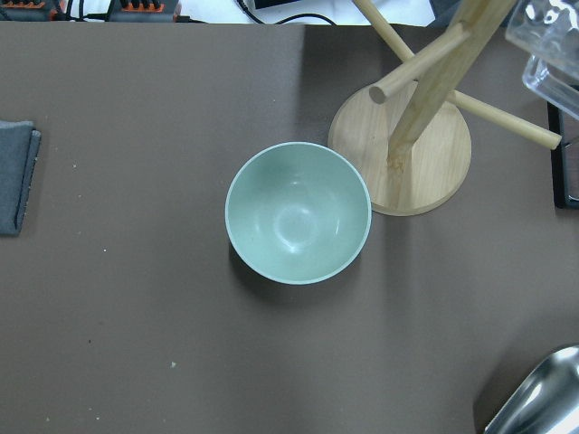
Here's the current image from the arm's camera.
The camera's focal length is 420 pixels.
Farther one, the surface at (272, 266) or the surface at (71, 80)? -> The surface at (71, 80).
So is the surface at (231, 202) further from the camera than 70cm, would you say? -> No.
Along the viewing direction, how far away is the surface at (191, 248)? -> 43.8cm.
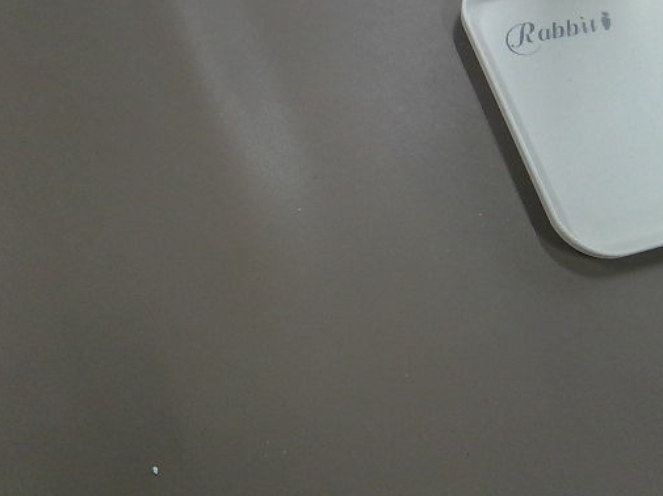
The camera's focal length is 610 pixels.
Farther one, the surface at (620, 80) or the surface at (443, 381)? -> The surface at (620, 80).
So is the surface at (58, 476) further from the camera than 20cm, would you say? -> Yes.
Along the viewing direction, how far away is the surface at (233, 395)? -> 32.1cm.
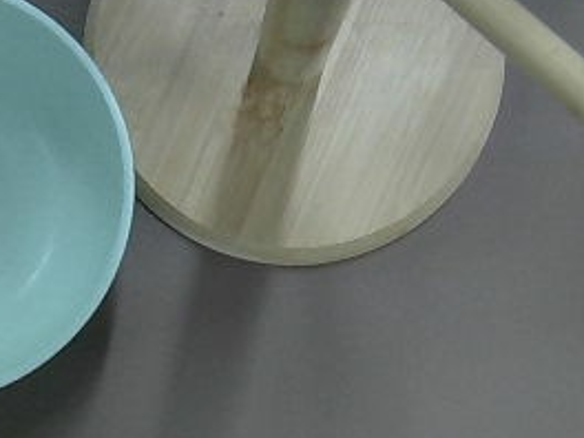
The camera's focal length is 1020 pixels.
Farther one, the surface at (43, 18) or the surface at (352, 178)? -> The surface at (352, 178).
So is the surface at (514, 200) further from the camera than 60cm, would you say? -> No.
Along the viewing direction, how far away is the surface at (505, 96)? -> 39.1cm.
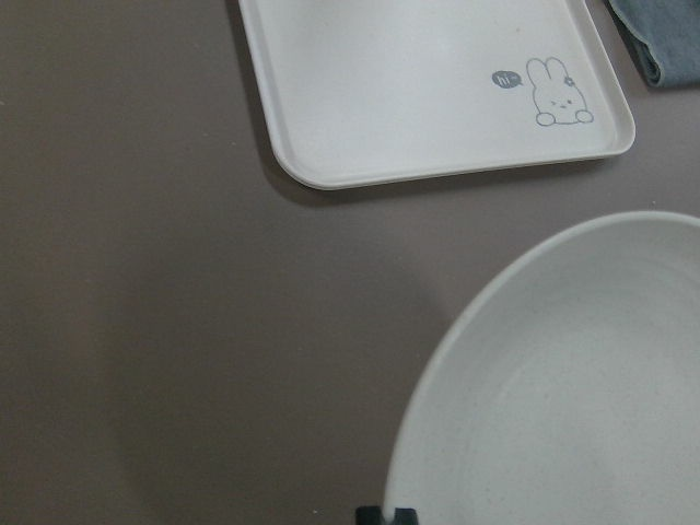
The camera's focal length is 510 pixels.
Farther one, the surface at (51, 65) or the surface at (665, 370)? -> The surface at (51, 65).
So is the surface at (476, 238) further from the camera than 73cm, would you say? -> No.
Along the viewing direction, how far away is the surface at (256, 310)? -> 29.2cm.
